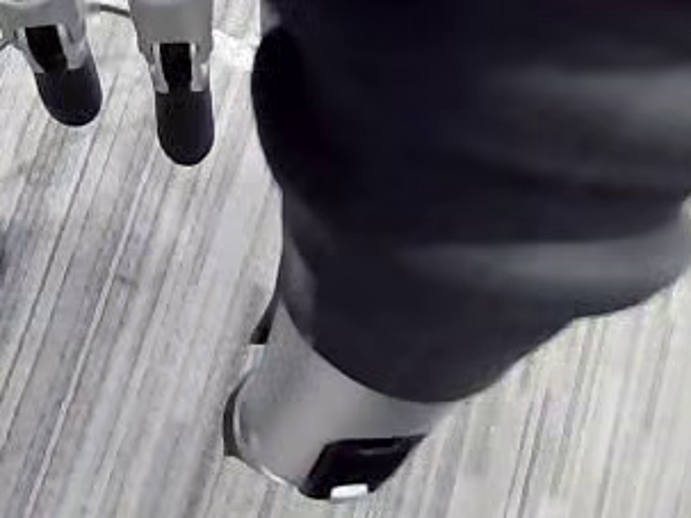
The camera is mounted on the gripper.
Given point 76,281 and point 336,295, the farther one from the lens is point 76,281.
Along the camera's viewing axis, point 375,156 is 7.3 centimetres out.
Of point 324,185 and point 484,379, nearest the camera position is point 324,185.
